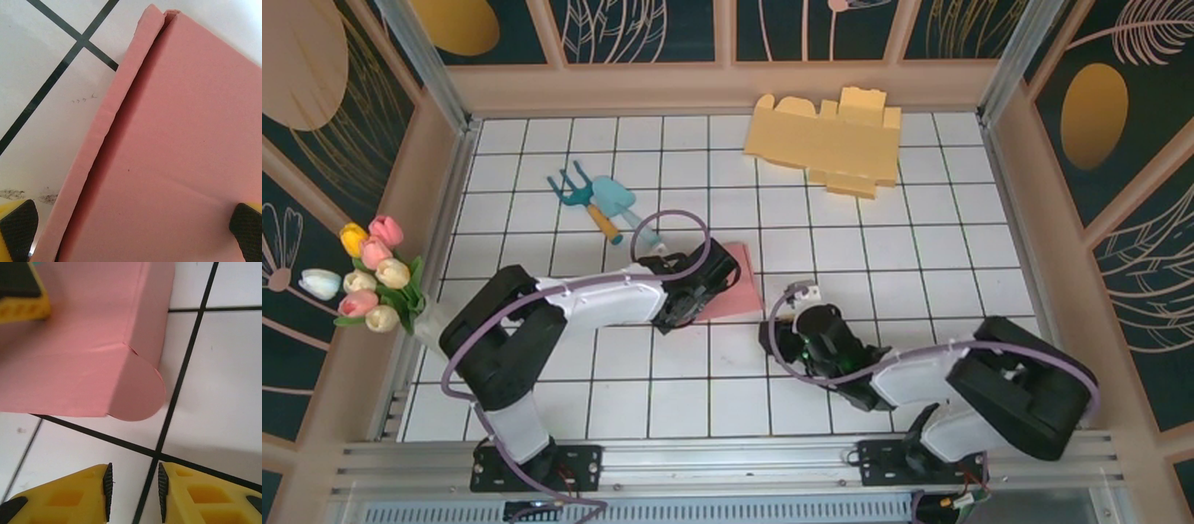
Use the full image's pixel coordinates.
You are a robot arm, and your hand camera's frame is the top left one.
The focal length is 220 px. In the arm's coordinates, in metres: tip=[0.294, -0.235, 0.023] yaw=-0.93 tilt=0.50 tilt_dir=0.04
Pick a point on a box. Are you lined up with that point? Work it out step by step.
Box: at (194, 142)
Going straight down, the gripper lands at: (136, 210)
Gap right in the picture ≈ 0.018 m
Gap up in the picture ≈ 0.031 m
Picture right, in the arm's axes = (cos(yaw), sin(yaw)) = (cos(-0.93), sin(-0.93)) = (0.598, -0.802)
Picture up, in the arm's axes = (-sin(yaw), cos(yaw)) = (0.802, 0.598)
Move = gap right · picture right + gap up · picture up = 0.018 · (0.598, -0.802) + 0.031 · (0.802, 0.598) = (0.036, 0.004) m
Target = tip + move = (0.294, -0.235) + (0.036, 0.004) = (0.330, -0.231) m
Distance to move = √(0.036² + 0.004²) = 0.036 m
Lined up (within 0.02 m)? 0.036 ≥ 0.02, so no
